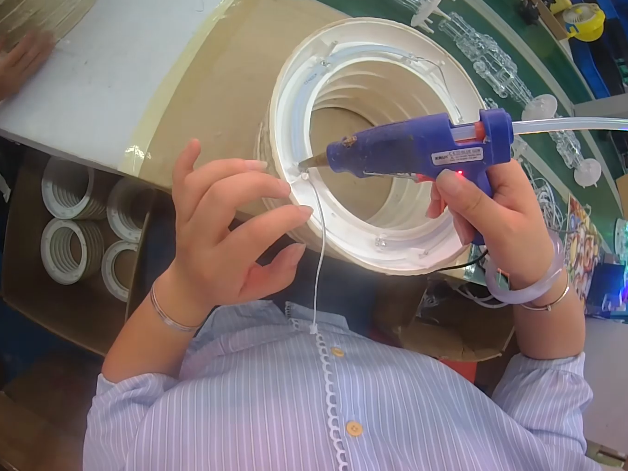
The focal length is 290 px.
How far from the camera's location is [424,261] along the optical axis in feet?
0.74

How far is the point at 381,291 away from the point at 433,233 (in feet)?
1.19

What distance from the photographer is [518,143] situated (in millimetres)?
411

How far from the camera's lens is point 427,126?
132mm

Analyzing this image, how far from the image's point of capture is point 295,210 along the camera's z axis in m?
0.16

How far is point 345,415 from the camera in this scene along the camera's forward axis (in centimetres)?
17.9

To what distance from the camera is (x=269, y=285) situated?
179 mm

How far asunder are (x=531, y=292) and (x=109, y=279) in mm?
1114

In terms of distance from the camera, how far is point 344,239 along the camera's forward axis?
0.22 metres

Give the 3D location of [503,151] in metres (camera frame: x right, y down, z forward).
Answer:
(0.100, -0.045, 0.122)

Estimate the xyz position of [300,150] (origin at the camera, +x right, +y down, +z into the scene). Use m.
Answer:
(-0.011, -0.062, 0.200)

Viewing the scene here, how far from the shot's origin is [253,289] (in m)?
0.18

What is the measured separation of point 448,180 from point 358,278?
45.8cm

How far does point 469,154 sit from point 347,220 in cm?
10.9

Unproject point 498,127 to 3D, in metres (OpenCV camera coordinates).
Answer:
(0.092, -0.055, 0.114)

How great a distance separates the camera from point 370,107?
32.1 centimetres
